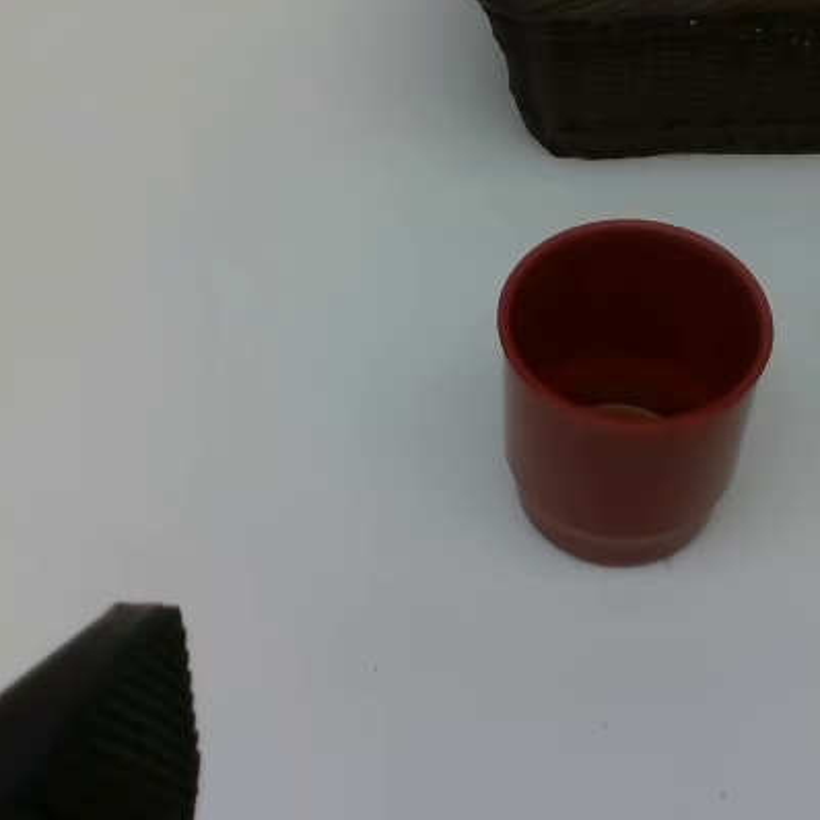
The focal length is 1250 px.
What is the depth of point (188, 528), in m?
0.413
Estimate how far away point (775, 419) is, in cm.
45.0
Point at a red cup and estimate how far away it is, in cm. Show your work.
Pixel: (631, 320)
Edge pixels: (635, 221), (635, 563)
Apparent size = 563 - 221 = 342 px
Physical size ~ 11.0 cm
Depth = focal length * physical size / apparent size = 1250 * 11.0 / 342 = 40.2 cm
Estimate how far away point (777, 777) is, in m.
0.371
